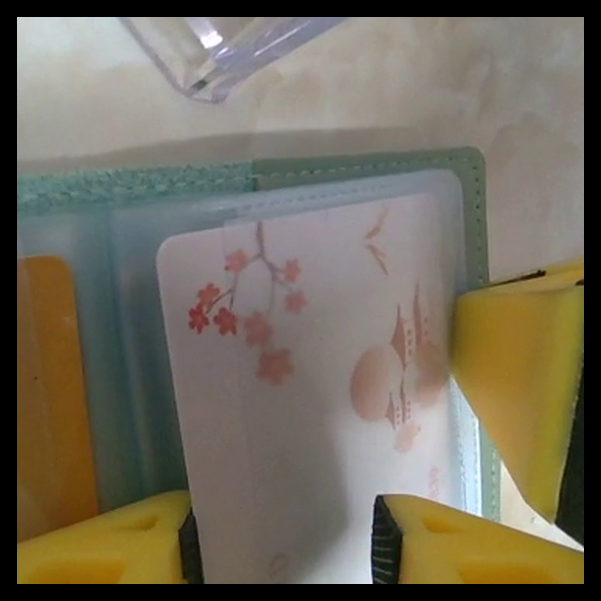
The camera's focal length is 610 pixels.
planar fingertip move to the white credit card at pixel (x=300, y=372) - right by 0 centimeters, then up by 2 centimeters
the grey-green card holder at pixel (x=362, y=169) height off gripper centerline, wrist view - up by 4 centimeters
